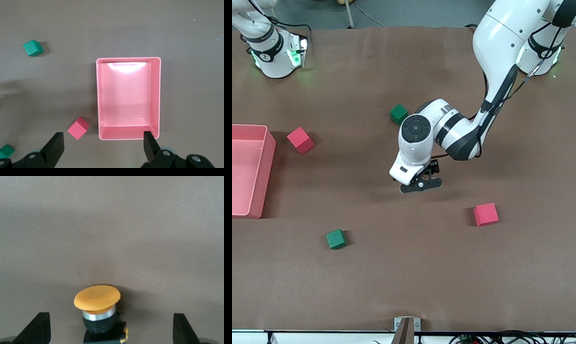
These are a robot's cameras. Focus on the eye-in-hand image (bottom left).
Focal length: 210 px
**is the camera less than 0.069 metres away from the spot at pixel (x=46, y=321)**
No

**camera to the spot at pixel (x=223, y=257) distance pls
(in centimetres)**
Its depth is about 17.6 centimetres.

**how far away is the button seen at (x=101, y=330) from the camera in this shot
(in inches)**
The camera is 6.8 inches from the button seen at (x=101, y=330).

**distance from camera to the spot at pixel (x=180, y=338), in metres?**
I'd estimate 0.133 metres.

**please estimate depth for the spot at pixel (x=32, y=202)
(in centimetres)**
Estimated at 18.2 centimetres.

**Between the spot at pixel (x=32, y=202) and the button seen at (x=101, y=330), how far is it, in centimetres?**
About 12.3 centimetres.

